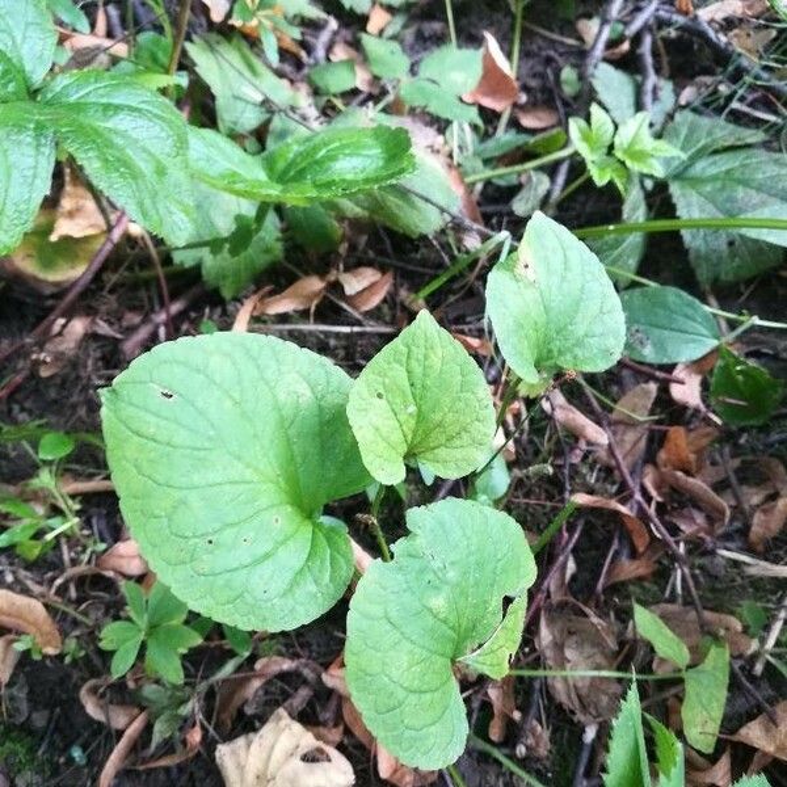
Prompt: width of the curled dry leaf near 580,656?
Response: Around 0.020 m

Prompt: What width must the gripper clear to close on the green stem near 593,674?
Response: Around 0.002 m

Prompt: How long is the green stem near 593,674 in reality?
Response: Around 0.044 m

Prompt: Quick one: is the small green leaf near 236,475 under 0.1 m wide?
Response: Yes

